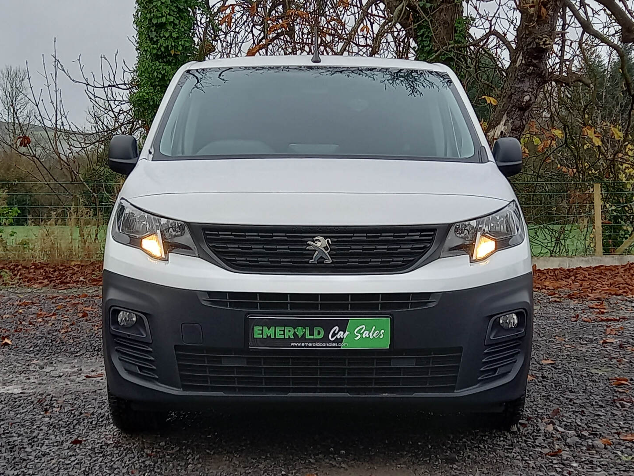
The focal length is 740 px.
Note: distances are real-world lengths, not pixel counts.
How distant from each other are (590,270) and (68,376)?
8.90 meters

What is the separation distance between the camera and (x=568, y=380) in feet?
15.4

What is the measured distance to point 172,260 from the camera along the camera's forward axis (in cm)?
289

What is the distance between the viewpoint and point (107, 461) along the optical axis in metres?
3.18

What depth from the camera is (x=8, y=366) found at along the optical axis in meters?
5.27

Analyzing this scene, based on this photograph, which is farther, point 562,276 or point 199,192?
point 562,276

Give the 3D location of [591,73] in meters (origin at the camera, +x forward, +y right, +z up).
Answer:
(12.30, 4.50, 2.70)

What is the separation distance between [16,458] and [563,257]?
406 inches

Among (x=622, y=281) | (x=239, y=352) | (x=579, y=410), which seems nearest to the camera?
(x=239, y=352)

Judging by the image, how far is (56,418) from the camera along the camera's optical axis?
12.6ft

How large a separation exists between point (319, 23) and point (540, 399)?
9.28 m

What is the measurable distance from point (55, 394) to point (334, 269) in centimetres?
235

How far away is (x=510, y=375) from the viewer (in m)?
3.04

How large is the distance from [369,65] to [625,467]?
8.47 feet

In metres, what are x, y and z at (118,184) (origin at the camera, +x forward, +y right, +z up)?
(11.80, -3.16, 0.85)

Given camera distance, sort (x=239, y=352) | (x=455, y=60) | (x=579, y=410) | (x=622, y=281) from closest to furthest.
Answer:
1. (x=239, y=352)
2. (x=579, y=410)
3. (x=622, y=281)
4. (x=455, y=60)

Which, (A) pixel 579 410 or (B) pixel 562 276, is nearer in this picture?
(A) pixel 579 410

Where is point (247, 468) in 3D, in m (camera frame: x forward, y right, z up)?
(3.10, -0.29, -0.96)

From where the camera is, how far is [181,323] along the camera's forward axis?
9.32 feet

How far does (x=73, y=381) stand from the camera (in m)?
4.72

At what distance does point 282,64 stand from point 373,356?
223 cm

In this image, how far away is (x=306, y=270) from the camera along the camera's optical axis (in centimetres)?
286

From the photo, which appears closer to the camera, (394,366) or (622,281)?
(394,366)
